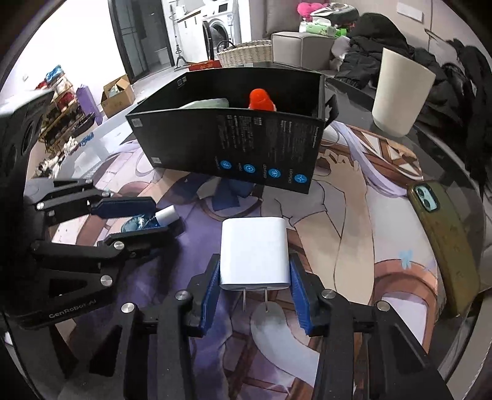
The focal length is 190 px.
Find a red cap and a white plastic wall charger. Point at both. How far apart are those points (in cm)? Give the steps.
Red cap: pixel (260, 100), depth ≈ 9.9 cm
White plastic wall charger: pixel (253, 246), depth ≈ 11.1 cm
Gap across the image ≈ 8.8 cm
Depth gap = 11.1 − 9.9 = 1.2 cm
Straight-line distance = √(gap across the image² + depth gap²) = √(8.8² + 1.2²) = 8.9 cm
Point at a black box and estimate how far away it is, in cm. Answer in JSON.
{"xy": [263, 147], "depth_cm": 13.7}
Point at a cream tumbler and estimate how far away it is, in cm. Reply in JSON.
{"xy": [395, 93], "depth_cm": 16.4}
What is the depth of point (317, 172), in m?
0.177
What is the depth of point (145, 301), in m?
0.119
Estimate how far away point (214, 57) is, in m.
1.148
